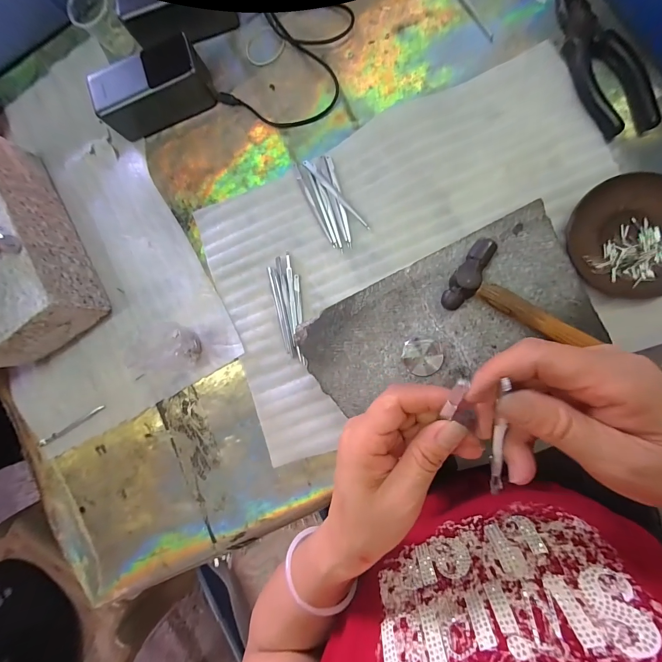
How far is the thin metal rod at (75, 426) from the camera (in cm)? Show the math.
Edges: (38, 445), (105, 407)
True span ~ 9.9 cm
Span in the image = sqrt((105 - 38)**2 + (445 - 407)**2) = 77 px
Focal length ~ 310 px
Depth = focal length * true span / span in the image = 310 * 9.9 / 77 = 39.9 cm
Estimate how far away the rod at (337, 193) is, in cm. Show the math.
Edges: (303, 161), (370, 228)
True span ~ 10.6 cm
Span in the image = sqrt((370 - 303)**2 + (228 - 161)**2) = 95 px
Depth = focal length * true span / span in the image = 310 * 10.6 / 95 = 34.6 cm
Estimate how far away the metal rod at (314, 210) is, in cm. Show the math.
Edges: (294, 166), (335, 248)
True span ~ 10.5 cm
Span in the image = sqrt((335 - 294)**2 + (248 - 166)**2) = 92 px
Depth = focal length * true span / span in the image = 310 * 10.5 / 92 = 35.4 cm
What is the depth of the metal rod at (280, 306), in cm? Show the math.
Edges: (271, 266), (289, 353)
True span ~ 10.3 cm
Span in the image = sqrt((289 - 271)**2 + (353 - 266)**2) = 89 px
Depth = focal length * true span / span in the image = 310 * 10.3 / 89 = 35.9 cm
